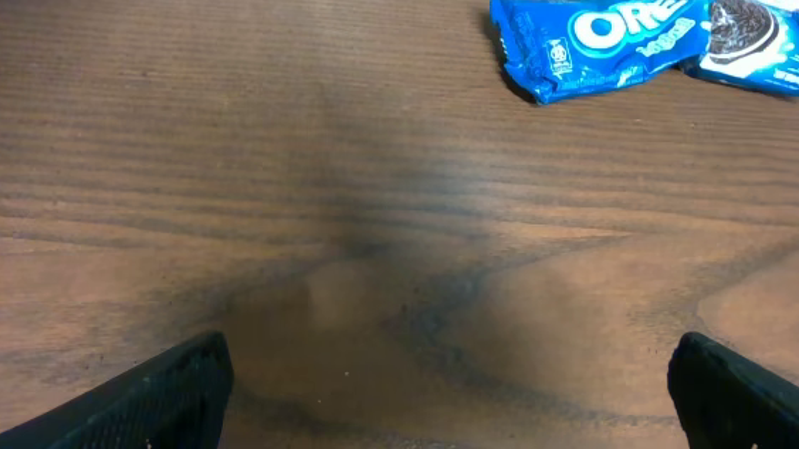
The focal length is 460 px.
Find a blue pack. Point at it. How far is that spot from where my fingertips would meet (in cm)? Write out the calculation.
Where the fingertips would meet: at (442, 357), depth ≈ 9.5 cm
Blue pack: at (593, 44), depth ≈ 21.7 cm
Forward = object depth - fingertip depth = 21.7 - 9.5 = 12.2 cm
Right of the fingertips ≈ 7.0 cm
Down from the fingertips ≈ -10.4 cm
Total distance = √(forward² + right² + down²) = √(12.2² + 7.0² + (-10.4)²) = 17.5 cm
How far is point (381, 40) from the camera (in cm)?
22.7
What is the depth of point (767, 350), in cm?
19.3
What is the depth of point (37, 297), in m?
0.155
